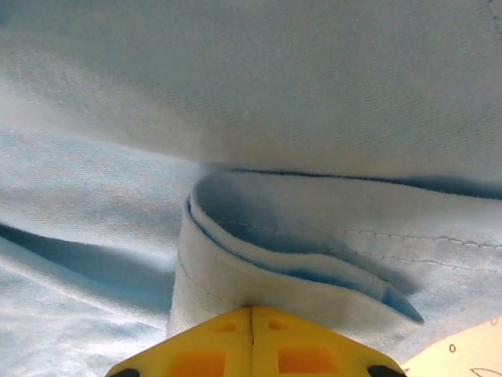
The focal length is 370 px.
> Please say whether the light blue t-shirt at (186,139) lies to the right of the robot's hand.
no
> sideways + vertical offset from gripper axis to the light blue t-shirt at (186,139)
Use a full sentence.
The alignment correction needed for the light blue t-shirt at (186,139) in the gripper frame is 1.6 cm left and 4.3 cm up.
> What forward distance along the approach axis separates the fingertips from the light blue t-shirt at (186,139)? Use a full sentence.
Moving straight along its axis, the tool tip reaches the level of the light blue t-shirt at (186,139) after 1.8 cm.
